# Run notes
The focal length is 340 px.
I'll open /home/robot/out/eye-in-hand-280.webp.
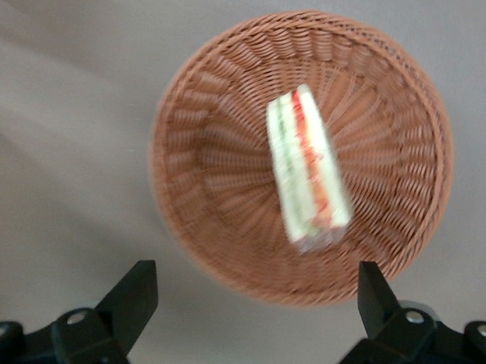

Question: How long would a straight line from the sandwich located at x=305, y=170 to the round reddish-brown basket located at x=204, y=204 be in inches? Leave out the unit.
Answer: 6.1

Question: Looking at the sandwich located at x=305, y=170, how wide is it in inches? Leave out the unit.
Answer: 2.1

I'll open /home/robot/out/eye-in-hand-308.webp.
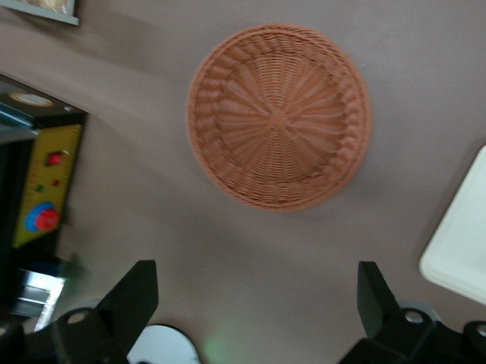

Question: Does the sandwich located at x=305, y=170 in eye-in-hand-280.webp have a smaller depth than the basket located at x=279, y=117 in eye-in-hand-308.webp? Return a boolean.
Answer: true

